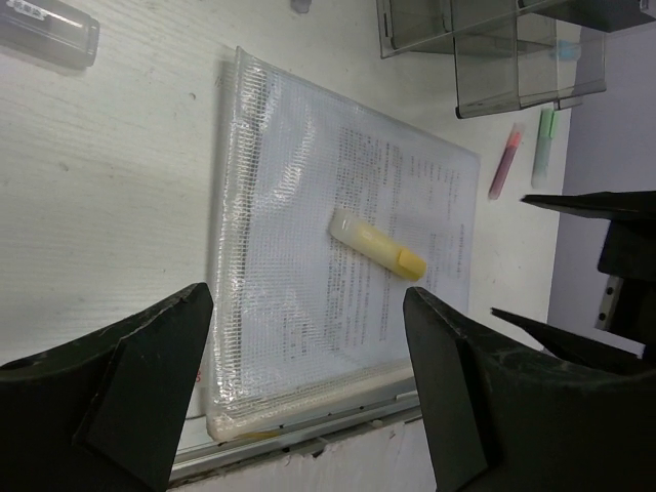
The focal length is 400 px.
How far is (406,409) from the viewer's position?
0.415 meters

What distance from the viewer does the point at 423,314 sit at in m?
0.120

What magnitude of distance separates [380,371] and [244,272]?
0.574 ft

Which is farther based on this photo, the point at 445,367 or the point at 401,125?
the point at 401,125

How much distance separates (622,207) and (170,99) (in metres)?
0.279

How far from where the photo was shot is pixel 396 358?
37.8 cm

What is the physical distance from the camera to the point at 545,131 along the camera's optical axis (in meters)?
0.582

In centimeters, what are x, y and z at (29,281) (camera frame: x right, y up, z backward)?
(-13.3, -1.4, -18.2)

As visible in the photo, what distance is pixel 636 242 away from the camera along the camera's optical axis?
0.273 metres

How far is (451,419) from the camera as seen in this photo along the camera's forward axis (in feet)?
0.309

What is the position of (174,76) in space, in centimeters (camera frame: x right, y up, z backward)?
(-8.0, 9.5, -21.9)

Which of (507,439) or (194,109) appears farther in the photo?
(194,109)

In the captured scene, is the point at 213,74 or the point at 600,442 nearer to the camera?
the point at 600,442

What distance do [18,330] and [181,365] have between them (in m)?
0.114

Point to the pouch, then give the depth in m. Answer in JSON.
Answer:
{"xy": [298, 174], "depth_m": 0.282}

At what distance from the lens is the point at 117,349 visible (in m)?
0.086

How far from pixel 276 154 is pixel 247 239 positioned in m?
0.060

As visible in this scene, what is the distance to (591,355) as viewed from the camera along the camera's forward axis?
0.251 meters
